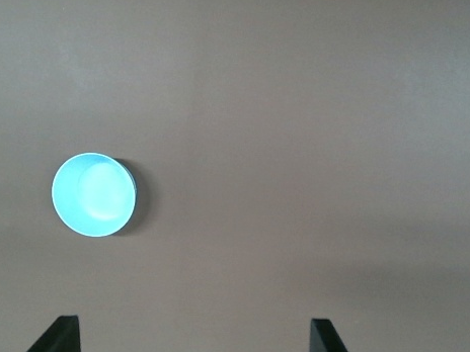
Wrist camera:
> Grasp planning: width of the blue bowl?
The blue bowl is approximately 12.0 cm in width.
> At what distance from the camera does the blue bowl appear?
From the lens, the blue bowl is about 58.0 cm away.
